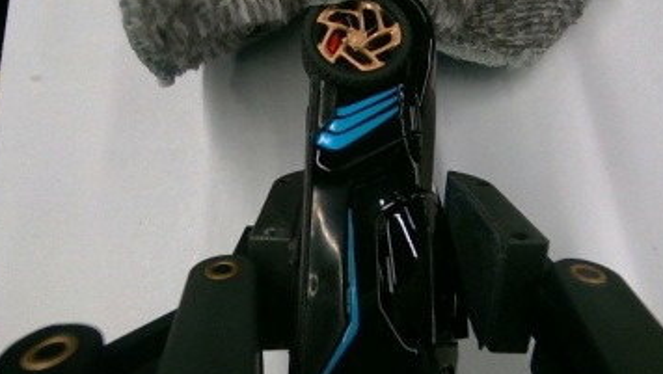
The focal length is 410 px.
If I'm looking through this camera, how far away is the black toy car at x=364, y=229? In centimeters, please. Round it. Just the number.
7
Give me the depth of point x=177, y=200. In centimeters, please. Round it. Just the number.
14
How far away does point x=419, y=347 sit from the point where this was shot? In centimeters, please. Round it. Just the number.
7
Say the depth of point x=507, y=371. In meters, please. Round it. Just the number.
0.12
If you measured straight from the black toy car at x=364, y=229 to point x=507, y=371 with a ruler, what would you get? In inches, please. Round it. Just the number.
3
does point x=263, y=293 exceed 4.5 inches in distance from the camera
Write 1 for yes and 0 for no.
0
